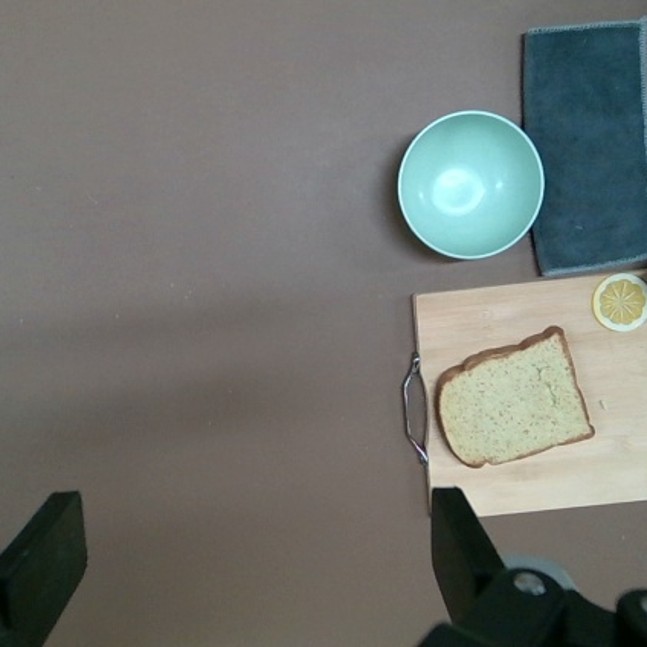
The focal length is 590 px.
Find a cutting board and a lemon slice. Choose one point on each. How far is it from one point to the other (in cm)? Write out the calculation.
Cutting board: pixel (605, 470), depth ~ 60.2 cm
Lemon slice: pixel (621, 296), depth ~ 58.5 cm
Gap across the image ~ 18.0 cm
Depth gap = 60.2 - 58.5 = 1.7 cm
Total distance = sqrt(gap across the image**2 + depth gap**2) = sqrt(18.0**2 + 1.7**2) = 18.1 cm
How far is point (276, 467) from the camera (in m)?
0.61
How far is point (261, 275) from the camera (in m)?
0.59
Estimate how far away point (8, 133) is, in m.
0.58
